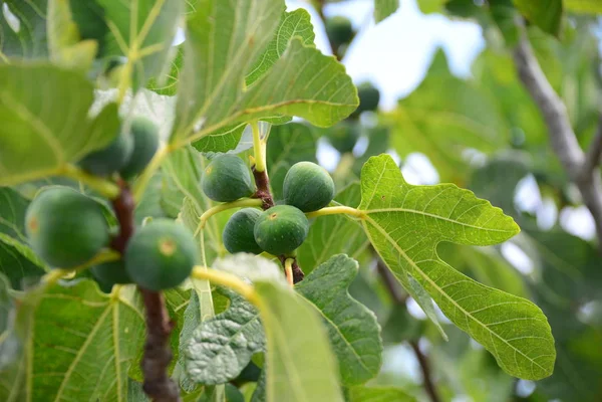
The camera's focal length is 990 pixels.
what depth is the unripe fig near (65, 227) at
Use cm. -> 36.0 cm
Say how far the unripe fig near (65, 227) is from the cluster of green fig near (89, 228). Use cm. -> 0.9 cm
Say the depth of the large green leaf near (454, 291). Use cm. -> 47.1 cm
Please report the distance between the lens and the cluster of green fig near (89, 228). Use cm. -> 36.3 cm
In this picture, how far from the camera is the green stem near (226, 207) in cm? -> 47.9 cm
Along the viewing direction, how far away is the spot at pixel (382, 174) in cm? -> 48.0 cm
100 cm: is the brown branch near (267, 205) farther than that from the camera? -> no
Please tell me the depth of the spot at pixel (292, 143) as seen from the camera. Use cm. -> 61.2 cm
